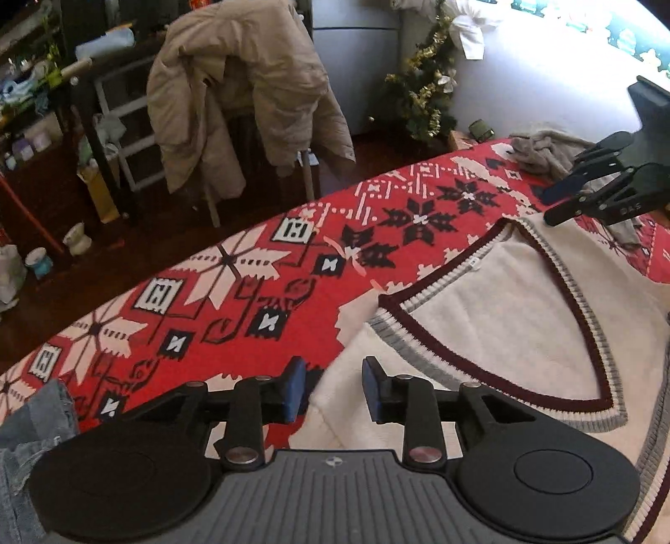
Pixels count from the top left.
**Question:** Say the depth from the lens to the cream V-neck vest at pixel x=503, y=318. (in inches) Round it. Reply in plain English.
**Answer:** The range from the camera to the cream V-neck vest at pixel x=503, y=318 is 8 inches.

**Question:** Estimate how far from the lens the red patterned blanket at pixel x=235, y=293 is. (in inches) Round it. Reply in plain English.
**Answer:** Relative to the camera, the red patterned blanket at pixel x=235, y=293 sits at a depth of 9 inches.

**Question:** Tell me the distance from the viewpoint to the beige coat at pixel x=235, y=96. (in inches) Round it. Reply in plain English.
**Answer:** In camera coordinates, the beige coat at pixel x=235, y=96 has a depth of 28 inches.

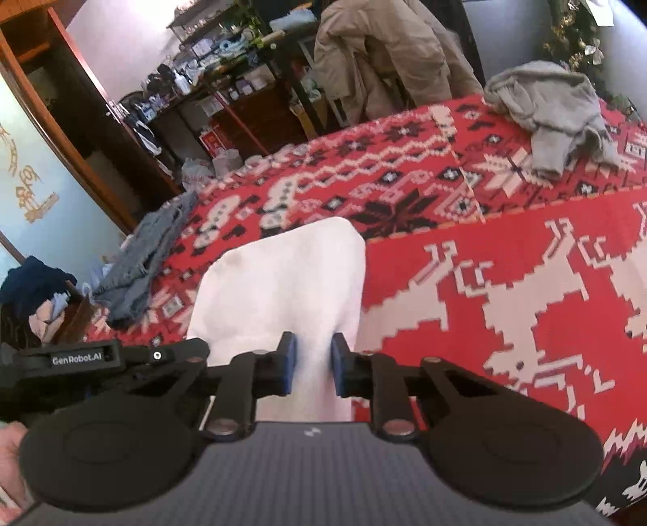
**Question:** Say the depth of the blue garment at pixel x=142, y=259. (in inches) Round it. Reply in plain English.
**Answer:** The range from the camera to the blue garment at pixel x=142, y=259 is 17 inches.

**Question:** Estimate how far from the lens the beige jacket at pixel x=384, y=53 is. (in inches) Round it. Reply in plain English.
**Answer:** Relative to the camera, the beige jacket at pixel x=384, y=53 sits at a depth of 33 inches.

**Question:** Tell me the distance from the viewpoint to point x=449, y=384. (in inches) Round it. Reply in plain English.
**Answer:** In camera coordinates, point x=449, y=384 has a depth of 3 inches.

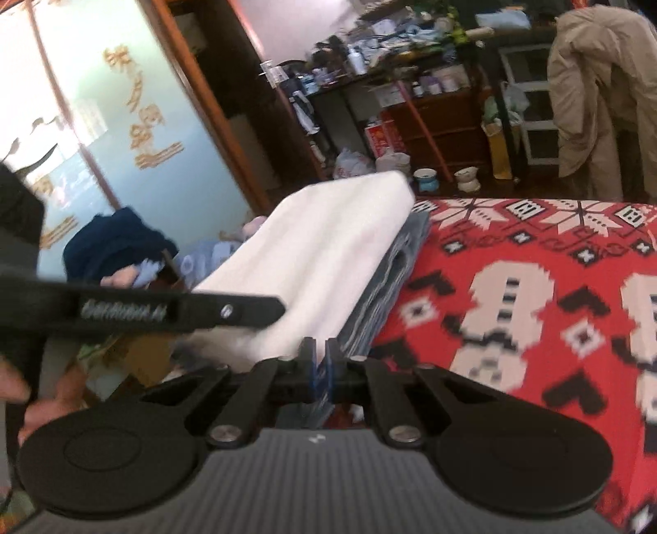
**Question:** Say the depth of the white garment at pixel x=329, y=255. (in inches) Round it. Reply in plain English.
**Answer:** The range from the camera to the white garment at pixel x=329, y=255 is 8 inches.

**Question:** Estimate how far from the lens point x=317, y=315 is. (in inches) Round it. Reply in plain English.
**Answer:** Relative to the camera, point x=317, y=315 sits at a depth of 6 inches.

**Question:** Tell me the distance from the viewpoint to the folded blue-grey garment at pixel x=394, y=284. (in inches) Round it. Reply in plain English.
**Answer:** In camera coordinates, the folded blue-grey garment at pixel x=394, y=284 has a depth of 9 inches.

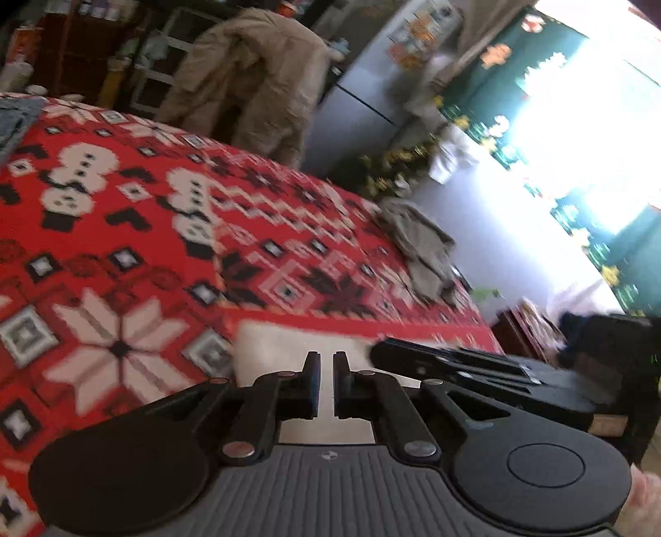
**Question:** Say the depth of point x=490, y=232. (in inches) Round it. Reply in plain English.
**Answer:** The range from the camera to point x=490, y=232 is 48 inches.

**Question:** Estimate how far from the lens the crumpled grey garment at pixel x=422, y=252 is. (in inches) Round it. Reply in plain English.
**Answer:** Relative to the camera, the crumpled grey garment at pixel x=422, y=252 sits at a depth of 20 inches.

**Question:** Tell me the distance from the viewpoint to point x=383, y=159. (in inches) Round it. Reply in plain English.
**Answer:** In camera coordinates, point x=383, y=159 has a depth of 60 inches.

